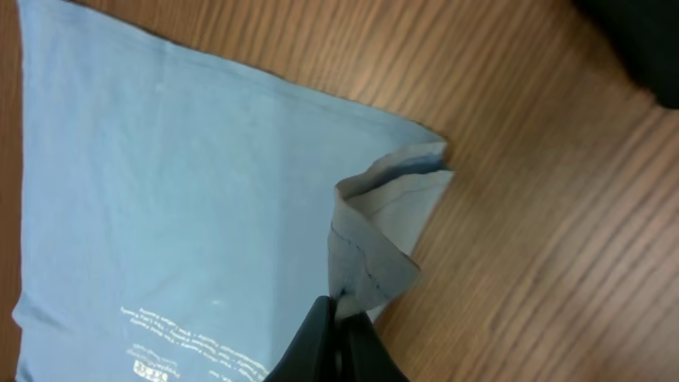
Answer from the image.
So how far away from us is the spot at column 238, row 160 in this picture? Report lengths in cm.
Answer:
Around 26.8 cm.
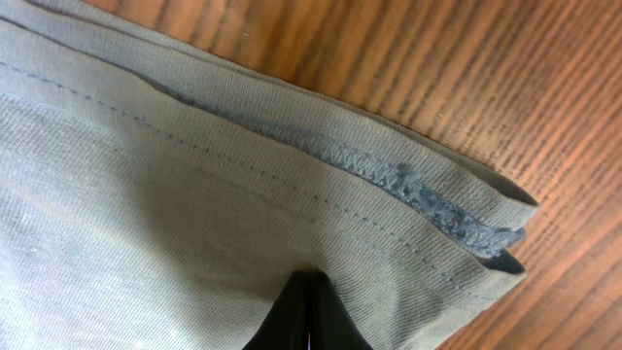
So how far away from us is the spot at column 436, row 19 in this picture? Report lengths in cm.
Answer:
Around 6.8 cm.
